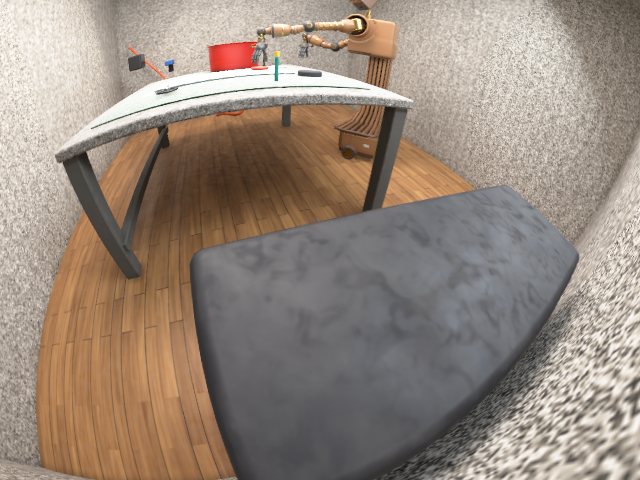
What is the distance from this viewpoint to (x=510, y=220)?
12.12 inches

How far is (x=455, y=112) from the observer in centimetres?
199.3

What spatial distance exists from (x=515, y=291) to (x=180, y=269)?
4.333 feet

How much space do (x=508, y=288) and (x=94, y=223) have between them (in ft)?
4.336

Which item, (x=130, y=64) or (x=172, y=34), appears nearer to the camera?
(x=130, y=64)

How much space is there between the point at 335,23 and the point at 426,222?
181.3cm

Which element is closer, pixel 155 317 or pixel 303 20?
pixel 155 317

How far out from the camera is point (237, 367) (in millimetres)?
144

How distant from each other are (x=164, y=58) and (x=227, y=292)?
3.836 metres

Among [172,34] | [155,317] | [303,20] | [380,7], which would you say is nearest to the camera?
[155,317]

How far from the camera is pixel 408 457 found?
10.8 cm

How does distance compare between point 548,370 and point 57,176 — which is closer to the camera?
point 548,370

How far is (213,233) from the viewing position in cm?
132.1

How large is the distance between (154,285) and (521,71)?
9.981 feet

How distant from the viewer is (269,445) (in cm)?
10.8

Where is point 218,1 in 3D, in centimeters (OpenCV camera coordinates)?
(-137.3, -322.7, 189.2)

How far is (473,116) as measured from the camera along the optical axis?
1.814 m

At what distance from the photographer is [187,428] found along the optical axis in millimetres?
597

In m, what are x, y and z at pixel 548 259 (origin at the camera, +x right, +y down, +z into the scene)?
(0.349, 0.030, 0.249)

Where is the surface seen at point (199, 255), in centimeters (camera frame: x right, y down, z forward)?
(-11.7, 1.5, 21.3)

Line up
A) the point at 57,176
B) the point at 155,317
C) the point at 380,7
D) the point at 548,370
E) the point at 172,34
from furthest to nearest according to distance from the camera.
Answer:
the point at 380,7, the point at 172,34, the point at 57,176, the point at 155,317, the point at 548,370

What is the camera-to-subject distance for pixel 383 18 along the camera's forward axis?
7.399 feet

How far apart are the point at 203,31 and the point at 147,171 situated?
2.514 meters
